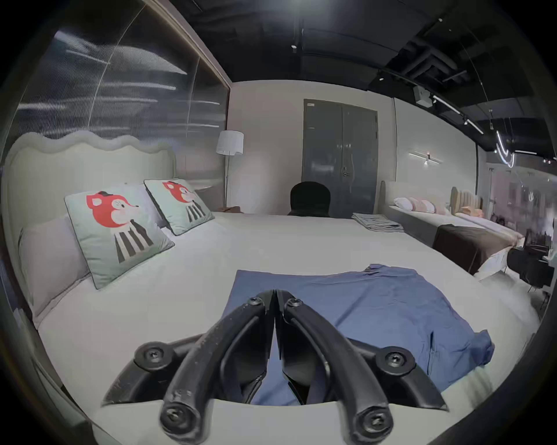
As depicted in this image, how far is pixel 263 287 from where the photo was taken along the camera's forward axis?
0.44 metres

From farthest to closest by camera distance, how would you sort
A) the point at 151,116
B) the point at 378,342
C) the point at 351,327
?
the point at 151,116 > the point at 351,327 > the point at 378,342

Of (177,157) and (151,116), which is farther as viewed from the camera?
(177,157)

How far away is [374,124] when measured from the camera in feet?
7.85

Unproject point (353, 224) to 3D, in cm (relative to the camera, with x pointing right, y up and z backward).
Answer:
(54.7, -1.7, -114.0)

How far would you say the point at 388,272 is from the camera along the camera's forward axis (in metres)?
0.47

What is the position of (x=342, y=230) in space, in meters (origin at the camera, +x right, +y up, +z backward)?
(0.397, -0.051, -0.990)

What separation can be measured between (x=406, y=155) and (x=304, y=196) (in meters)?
2.49

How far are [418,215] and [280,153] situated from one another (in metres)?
2.38

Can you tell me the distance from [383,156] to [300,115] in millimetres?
1690

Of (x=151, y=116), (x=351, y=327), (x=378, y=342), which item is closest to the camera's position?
(x=378, y=342)

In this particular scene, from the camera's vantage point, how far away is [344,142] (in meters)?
2.54

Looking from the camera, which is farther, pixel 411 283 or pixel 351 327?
pixel 411 283

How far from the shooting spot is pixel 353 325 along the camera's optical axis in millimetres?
294

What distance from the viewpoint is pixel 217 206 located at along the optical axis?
248.7 centimetres

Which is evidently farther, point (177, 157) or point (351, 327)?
point (177, 157)

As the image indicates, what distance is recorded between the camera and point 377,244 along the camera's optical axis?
0.76 metres

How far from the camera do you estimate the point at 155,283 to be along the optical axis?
38.4 centimetres

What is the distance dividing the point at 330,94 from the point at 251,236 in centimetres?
300.2

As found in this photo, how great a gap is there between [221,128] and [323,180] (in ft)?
6.50

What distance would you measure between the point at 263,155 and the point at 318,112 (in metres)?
1.26

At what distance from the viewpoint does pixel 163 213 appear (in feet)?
2.55

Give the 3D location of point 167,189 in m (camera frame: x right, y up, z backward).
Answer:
(-0.671, 0.195, -0.831)
